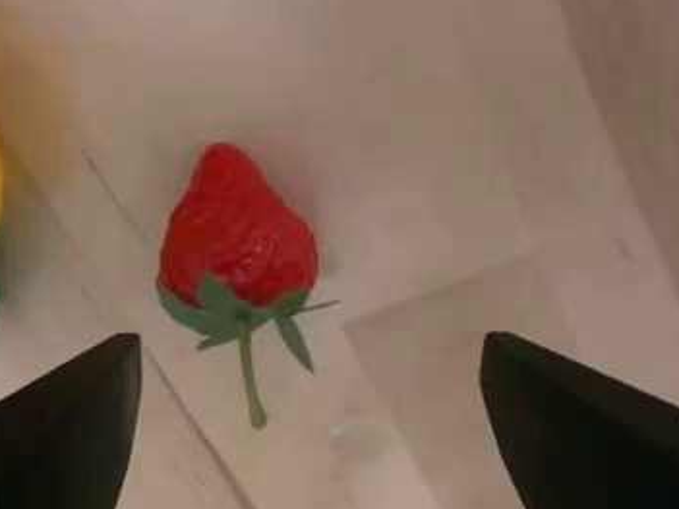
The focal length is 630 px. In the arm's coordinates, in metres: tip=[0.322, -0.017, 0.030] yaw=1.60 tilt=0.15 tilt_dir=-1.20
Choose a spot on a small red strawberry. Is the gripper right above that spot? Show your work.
Small red strawberry: pixel (238, 254)
Spot straight below the gripper: (332, 265)
Gap right in the image ≈ -0.016 m
Gap up in the image ≈ 0.015 m
Image right, in the arm's axes = (cos(yaw), sin(yaw)) = (cos(1.60), sin(1.60)) = (-0.029, 1.000)
Image up, in the arm's axes = (-sin(yaw), cos(yaw)) = (-1.000, -0.029)
Move = gap right × image right + gap up × image up = -0.016 × (-0.029, 1.000) + 0.015 × (-1.000, -0.029) = (-0.015, -0.016) m
Target = tip + move = (0.322, -0.017) + (-0.015, -0.016) = (0.307, -0.033) m
Distance to move = √((-0.015)² + (-0.016)²) = 0.022 m
Lined up (within 0.02 m)? 0.022 ≥ 0.02, so no
